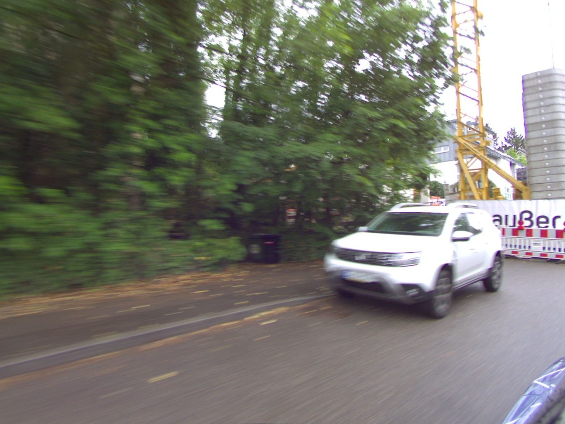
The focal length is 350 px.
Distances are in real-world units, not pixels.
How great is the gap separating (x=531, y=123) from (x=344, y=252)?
12.6m

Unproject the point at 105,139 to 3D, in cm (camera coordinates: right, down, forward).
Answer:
(-396, -155, 759)

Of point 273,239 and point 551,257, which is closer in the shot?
point 273,239

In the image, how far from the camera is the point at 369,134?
8.88 metres

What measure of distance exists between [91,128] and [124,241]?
2768 millimetres

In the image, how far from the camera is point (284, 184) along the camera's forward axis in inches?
431

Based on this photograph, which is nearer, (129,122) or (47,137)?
(129,122)

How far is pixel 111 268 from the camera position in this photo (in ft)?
20.4

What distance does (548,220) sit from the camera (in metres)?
11.8

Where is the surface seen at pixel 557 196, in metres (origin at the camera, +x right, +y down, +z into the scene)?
(10.05, -0.54, 13.44)

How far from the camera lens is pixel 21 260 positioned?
5.54 meters

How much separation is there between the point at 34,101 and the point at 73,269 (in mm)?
2757

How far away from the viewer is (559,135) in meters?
13.5

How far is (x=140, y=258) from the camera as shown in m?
6.44

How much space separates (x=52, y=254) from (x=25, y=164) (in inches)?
204

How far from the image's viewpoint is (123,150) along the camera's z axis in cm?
641

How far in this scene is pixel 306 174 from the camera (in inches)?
353

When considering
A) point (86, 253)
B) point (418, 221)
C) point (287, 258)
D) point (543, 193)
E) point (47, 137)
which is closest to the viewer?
point (86, 253)

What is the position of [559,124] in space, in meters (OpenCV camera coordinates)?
(10.17, -3.11, 13.44)

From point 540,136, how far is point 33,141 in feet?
57.5

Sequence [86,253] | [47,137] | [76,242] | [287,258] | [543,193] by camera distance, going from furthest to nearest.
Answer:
1. [543,193]
2. [287,258]
3. [47,137]
4. [86,253]
5. [76,242]

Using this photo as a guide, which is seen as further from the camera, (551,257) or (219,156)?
(551,257)

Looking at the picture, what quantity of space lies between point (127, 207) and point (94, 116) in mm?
2155
